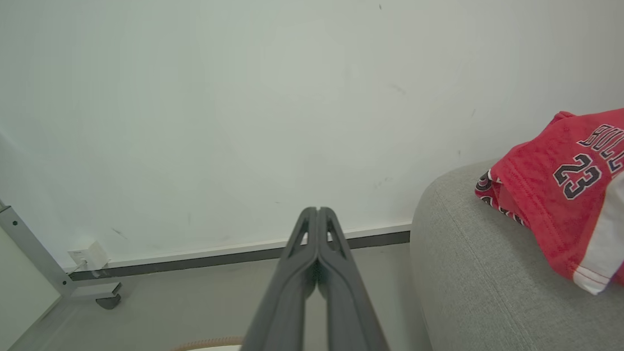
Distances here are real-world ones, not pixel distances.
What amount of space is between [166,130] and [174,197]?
20.2cm

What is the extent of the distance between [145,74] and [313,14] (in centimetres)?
40.4

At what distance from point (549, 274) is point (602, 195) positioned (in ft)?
0.288

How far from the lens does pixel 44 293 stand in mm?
756

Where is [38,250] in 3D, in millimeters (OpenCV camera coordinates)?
(-783, 213, 757)

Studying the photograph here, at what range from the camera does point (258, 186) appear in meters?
0.750

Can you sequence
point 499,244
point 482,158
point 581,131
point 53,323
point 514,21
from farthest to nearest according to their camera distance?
1. point 53,323
2. point 482,158
3. point 514,21
4. point 499,244
5. point 581,131

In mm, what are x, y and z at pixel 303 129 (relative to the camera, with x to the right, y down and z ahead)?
(-21, -110, 670)

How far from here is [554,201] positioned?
22.4 cm

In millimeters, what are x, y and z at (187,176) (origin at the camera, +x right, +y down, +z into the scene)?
(-341, 2, 760)

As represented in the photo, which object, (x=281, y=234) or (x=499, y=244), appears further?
(x=281, y=234)

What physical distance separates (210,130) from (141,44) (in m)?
0.227

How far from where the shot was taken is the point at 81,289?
82.1 cm

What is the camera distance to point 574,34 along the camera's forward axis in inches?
20.58

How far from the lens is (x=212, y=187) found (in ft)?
2.514

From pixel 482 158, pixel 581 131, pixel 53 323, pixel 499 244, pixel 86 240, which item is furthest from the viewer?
pixel 86 240

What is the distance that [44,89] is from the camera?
691 mm

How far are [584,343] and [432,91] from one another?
0.532 m

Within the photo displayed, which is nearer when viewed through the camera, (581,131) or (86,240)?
(581,131)

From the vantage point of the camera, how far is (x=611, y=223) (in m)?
0.167

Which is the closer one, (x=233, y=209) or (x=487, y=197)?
(x=487, y=197)

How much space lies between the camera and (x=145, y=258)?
0.910 m

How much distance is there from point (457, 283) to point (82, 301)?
112.3 cm
